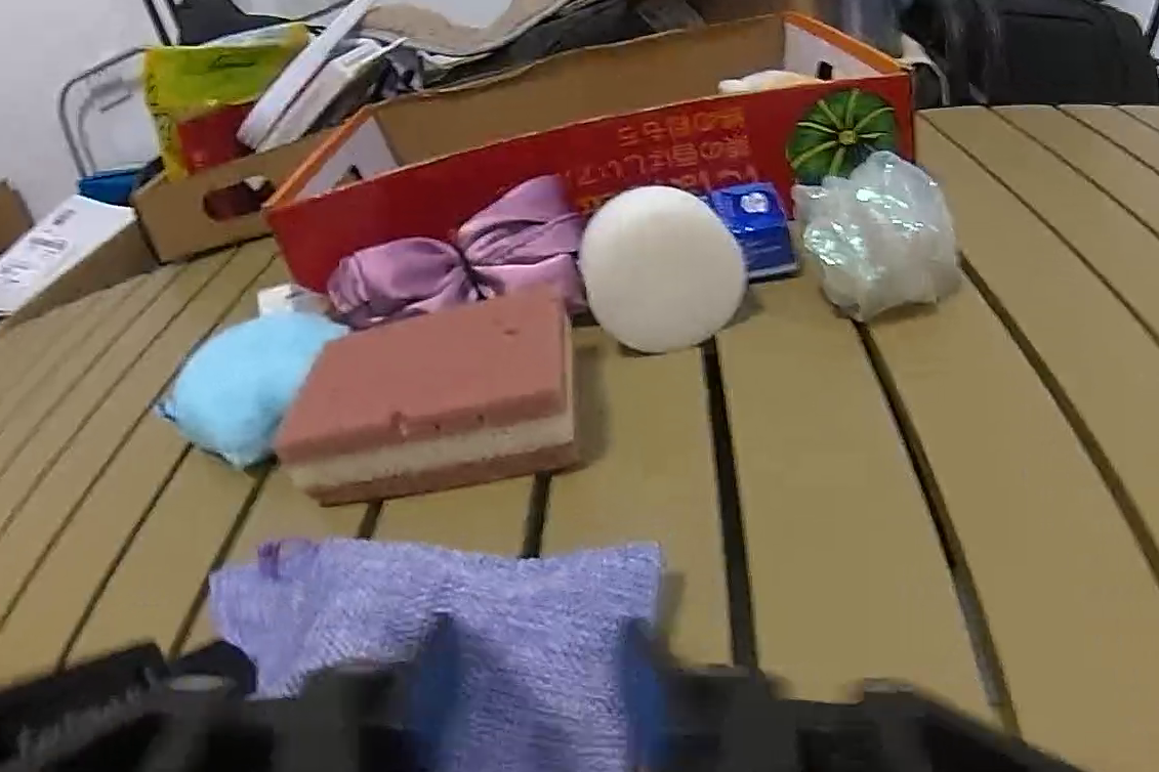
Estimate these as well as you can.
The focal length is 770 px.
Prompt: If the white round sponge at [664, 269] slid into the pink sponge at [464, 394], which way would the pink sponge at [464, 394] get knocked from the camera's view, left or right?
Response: left

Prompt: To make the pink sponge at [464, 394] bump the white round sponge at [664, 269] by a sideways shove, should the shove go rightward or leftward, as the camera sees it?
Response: rightward

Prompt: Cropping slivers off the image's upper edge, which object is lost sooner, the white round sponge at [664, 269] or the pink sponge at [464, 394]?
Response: the white round sponge

